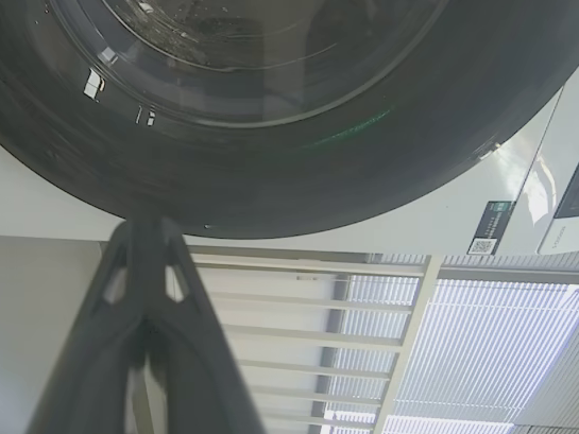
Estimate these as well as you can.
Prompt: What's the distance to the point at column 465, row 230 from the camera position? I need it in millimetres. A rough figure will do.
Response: 504

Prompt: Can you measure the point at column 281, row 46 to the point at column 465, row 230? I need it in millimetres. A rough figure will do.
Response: 238

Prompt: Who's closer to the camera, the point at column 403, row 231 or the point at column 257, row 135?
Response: point at column 257, row 135

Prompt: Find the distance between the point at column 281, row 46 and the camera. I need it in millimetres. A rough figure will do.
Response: 384

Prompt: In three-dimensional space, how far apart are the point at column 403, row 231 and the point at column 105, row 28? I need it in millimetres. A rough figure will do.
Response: 310

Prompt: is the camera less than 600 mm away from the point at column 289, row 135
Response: Yes

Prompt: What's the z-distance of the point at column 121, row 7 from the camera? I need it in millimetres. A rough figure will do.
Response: 362

